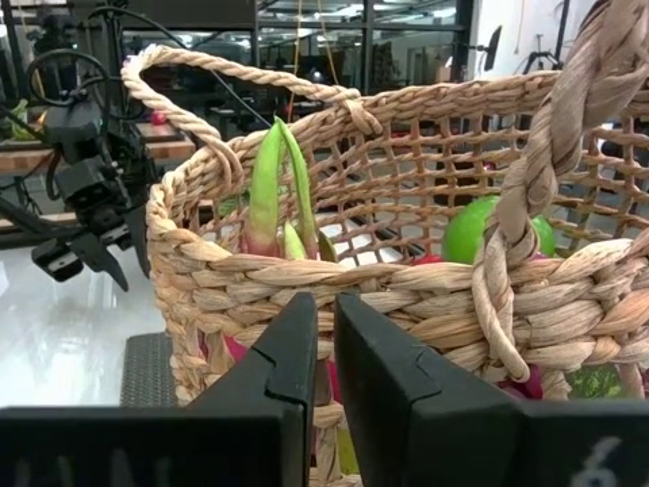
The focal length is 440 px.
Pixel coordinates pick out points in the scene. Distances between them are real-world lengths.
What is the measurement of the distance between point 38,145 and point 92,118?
1.40 meters

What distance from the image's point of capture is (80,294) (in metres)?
0.50

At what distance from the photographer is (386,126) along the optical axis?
32.9 centimetres

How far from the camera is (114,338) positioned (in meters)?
0.41

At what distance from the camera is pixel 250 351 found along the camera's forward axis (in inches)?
2.93

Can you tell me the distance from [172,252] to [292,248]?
66 mm

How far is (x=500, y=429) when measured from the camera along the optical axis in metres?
0.04

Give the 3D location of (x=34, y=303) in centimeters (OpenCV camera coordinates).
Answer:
(-32.7, 6.8, 47.4)

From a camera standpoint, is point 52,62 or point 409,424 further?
point 52,62

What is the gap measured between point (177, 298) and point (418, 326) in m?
0.09

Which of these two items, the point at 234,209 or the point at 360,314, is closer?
the point at 360,314

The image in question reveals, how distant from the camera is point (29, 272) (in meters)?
0.55

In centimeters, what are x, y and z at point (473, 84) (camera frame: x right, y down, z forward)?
(9.9, -10.6, 30.0)

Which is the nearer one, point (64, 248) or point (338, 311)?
point (338, 311)

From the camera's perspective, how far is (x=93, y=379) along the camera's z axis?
355 millimetres

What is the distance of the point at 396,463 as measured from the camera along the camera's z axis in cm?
6.5

